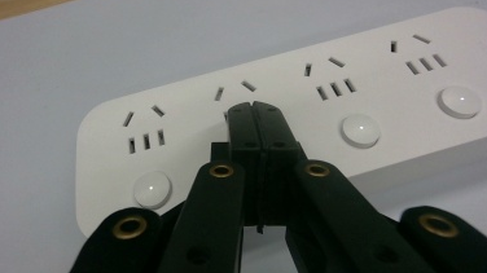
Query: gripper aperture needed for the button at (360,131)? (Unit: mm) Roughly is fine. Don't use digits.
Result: Fourteen millimetres.
